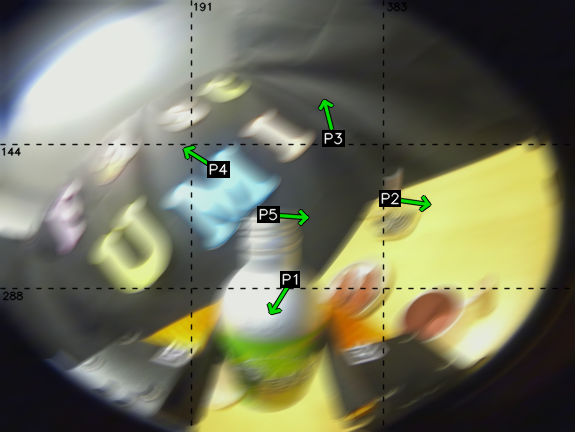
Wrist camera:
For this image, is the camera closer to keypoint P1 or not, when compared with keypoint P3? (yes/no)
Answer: Yes
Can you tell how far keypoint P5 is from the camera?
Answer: 70.2 cm
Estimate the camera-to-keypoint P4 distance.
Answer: 67.3 cm
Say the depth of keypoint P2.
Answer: 44.5 cm
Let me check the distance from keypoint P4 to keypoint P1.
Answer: 80.1 cm
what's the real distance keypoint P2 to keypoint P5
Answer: 41.9 cm
